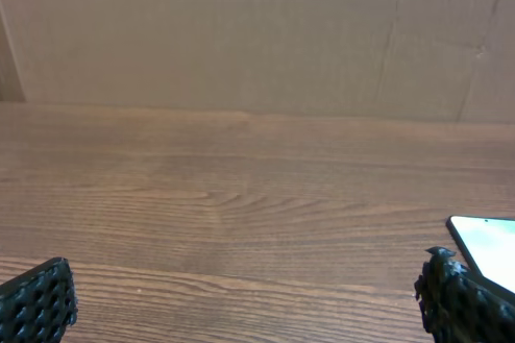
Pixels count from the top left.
By how much should the gripper move forward to bring its tips level with the phone? Give it in centimeters.
=> Still 16.5 centimetres.
left or right to line up w/ the phone?
=> For the phone, it's right.
